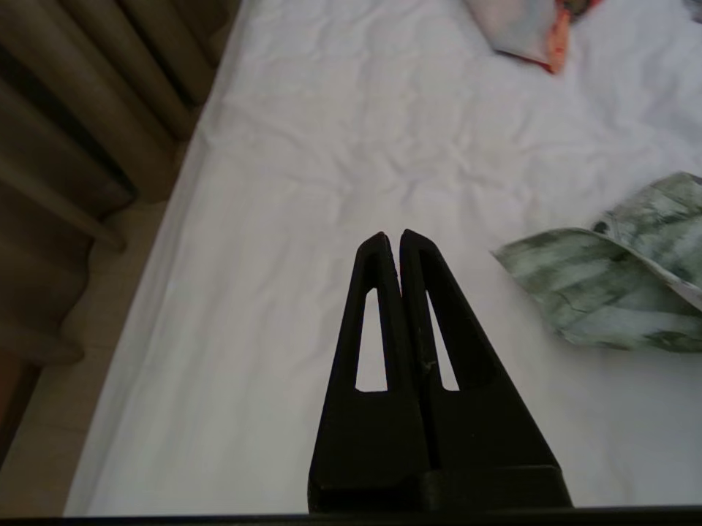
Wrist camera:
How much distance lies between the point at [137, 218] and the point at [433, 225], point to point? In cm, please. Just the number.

113.9

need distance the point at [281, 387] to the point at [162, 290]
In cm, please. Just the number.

18.3

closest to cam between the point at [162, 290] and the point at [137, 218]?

point at [162, 290]

